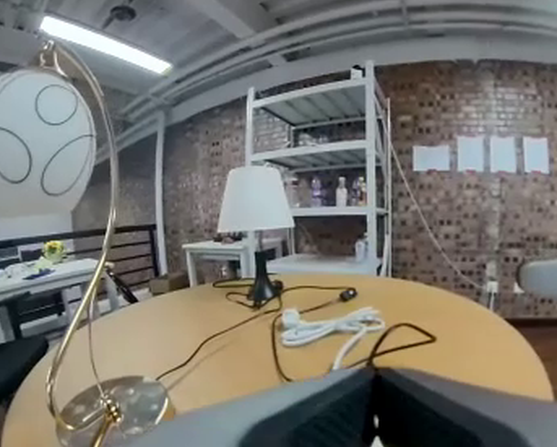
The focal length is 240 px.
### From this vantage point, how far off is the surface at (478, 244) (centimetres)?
141.6 cm

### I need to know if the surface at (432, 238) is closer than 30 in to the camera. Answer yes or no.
no

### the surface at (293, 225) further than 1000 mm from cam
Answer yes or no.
no

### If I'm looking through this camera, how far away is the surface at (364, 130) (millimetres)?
1884 mm

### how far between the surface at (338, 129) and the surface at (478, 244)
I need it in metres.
1.502 m

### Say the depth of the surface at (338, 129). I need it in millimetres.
2014 mm

